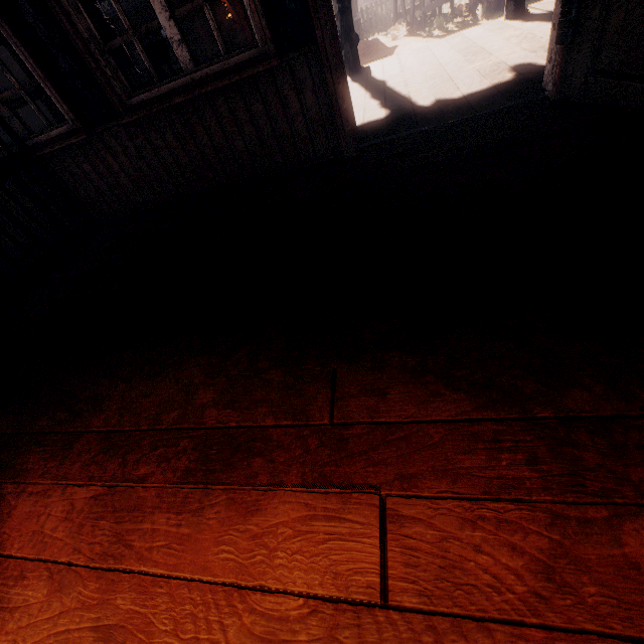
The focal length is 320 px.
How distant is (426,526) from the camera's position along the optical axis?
89 centimetres

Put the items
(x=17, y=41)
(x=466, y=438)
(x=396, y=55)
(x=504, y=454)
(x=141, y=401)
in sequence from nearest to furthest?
(x=504, y=454)
(x=466, y=438)
(x=141, y=401)
(x=17, y=41)
(x=396, y=55)

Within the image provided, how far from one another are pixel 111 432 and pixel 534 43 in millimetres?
5395

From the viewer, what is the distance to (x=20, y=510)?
1321 millimetres

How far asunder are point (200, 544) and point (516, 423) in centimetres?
106

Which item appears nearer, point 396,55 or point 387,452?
point 387,452

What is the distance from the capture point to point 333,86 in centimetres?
258

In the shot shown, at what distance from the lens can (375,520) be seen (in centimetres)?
92

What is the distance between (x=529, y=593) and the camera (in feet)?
2.45

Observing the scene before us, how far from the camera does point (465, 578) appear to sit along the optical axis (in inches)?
31.3

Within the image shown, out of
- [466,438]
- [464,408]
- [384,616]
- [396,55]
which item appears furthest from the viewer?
[396,55]

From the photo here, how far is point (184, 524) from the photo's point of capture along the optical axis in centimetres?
108

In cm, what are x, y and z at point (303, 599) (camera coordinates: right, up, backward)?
(-5, -74, -86)

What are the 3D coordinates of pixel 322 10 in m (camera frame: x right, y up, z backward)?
(0.00, 2.19, -2.27)

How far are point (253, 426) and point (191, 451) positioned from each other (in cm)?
27

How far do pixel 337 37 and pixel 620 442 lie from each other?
2965 mm

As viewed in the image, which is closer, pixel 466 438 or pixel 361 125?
pixel 466 438

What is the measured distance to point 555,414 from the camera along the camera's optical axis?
3.24 feet

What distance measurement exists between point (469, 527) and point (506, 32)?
237 inches

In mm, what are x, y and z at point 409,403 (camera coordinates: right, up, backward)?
(311, -290, -1151)

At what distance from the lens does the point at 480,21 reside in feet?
33.5

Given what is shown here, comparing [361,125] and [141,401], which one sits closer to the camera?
[141,401]

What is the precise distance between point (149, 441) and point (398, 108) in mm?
3803
